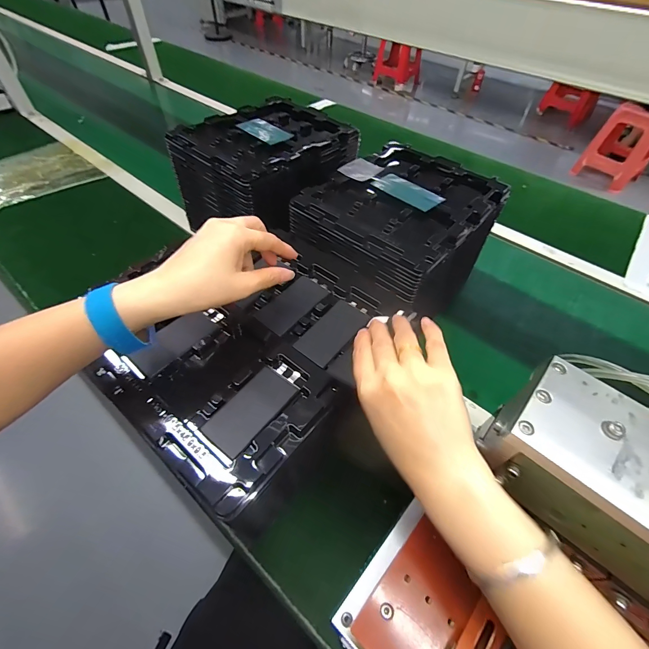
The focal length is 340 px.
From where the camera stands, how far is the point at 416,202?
482mm

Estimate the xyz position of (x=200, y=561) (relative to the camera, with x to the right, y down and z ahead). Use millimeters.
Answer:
(-287, 550, 783)

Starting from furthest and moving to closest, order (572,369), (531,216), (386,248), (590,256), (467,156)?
(467,156) → (531,216) → (590,256) → (386,248) → (572,369)

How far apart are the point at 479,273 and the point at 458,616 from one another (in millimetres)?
538

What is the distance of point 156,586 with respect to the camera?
0.72 metres

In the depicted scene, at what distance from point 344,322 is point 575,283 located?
506 mm

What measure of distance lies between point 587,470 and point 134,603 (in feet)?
2.89

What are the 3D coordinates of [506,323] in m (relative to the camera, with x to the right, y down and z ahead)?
(0.322, -0.001, 0.597)

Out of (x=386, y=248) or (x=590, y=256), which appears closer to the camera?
(x=386, y=248)

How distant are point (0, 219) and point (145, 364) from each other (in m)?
0.69

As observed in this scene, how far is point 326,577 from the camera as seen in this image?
0.36m

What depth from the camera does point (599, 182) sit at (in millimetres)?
2168

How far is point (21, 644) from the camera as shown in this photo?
561 millimetres

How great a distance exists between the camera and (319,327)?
1.199ft

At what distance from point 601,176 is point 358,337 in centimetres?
270.7

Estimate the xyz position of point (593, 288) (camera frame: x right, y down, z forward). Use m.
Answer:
(0.485, -0.064, 0.608)

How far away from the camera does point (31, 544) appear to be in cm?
56.0

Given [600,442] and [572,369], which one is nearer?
[600,442]

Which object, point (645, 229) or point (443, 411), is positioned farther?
point (645, 229)

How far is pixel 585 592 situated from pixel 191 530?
2.666 feet

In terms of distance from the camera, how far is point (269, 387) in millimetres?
319

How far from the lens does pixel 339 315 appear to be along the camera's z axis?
14.80 inches

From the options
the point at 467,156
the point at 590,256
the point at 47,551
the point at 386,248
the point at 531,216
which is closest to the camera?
the point at 386,248
